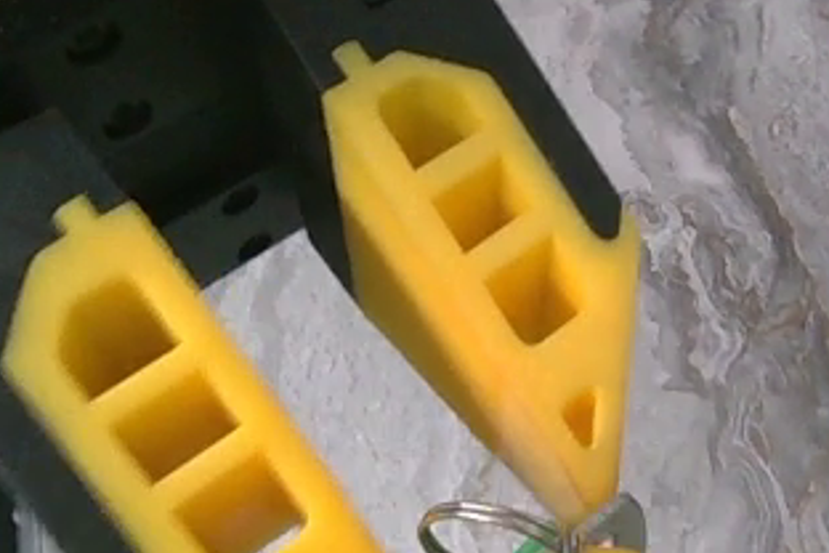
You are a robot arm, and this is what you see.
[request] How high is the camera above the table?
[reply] The camera is at 35 centimetres.
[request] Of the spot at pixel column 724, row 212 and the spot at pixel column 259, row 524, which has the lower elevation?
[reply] The spot at pixel column 724, row 212 is lower.
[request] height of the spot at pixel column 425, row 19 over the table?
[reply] Its height is 27 centimetres.
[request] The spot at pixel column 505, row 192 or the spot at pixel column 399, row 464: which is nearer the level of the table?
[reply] The spot at pixel column 399, row 464 is lower.
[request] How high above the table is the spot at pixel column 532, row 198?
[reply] It's 25 centimetres up.
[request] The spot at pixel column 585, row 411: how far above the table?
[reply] It's 24 centimetres up.
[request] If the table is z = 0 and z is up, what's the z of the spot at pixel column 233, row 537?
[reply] It's 25 centimetres up.
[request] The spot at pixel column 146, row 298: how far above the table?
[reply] Its height is 27 centimetres.
